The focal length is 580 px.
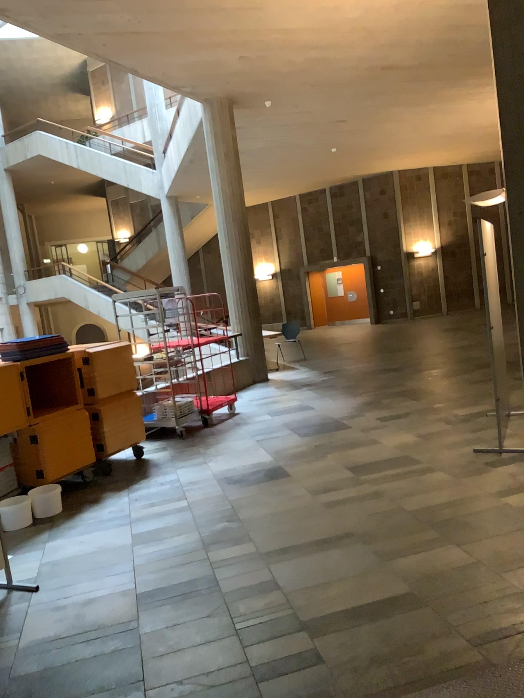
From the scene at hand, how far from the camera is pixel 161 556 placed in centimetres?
369

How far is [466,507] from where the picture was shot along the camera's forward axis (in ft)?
12.5

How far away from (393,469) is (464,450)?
26.2 inches

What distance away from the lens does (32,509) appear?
4488 millimetres

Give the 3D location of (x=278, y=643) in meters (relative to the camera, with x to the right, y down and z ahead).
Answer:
(0.07, 1.35, 2.66)

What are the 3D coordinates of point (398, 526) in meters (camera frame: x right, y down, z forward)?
(0.85, 1.13, 3.67)

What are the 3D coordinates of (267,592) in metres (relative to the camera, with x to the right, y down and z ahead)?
(0.02, 1.30, 3.10)

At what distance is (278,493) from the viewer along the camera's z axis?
448cm

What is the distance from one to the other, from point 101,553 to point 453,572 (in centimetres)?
222

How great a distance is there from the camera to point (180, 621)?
115 inches

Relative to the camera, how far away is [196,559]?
3582 millimetres

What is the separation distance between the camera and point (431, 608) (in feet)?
9.03

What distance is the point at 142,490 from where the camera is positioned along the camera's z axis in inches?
195

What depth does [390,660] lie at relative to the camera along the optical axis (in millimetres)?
2443

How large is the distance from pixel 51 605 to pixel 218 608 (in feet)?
3.23
